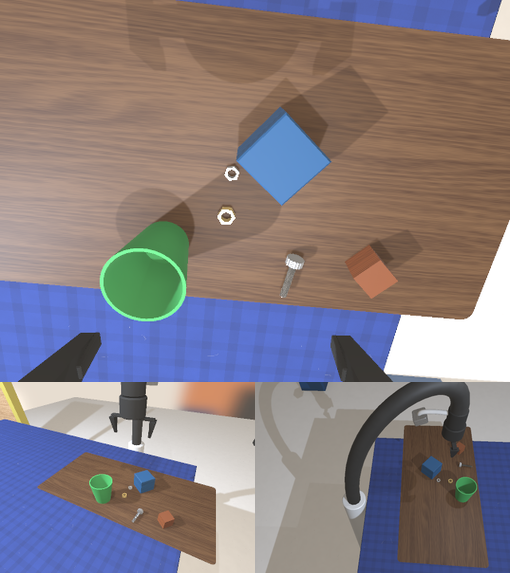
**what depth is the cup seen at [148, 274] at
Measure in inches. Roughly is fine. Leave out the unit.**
14

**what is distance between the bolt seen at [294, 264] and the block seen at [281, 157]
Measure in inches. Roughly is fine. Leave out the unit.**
5

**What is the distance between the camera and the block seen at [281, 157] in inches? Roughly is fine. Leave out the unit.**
11

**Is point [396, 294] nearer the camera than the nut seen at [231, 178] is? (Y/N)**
N.

